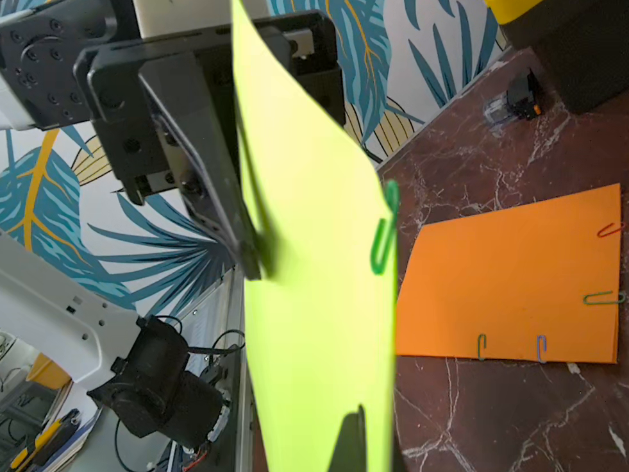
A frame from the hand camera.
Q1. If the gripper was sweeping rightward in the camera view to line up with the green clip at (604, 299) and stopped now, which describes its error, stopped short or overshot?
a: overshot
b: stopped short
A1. b

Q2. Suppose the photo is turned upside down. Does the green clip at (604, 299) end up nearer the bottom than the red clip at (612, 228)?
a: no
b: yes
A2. a

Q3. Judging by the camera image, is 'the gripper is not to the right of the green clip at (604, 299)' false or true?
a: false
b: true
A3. b

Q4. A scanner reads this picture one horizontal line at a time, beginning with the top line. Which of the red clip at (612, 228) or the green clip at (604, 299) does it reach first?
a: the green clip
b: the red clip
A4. b

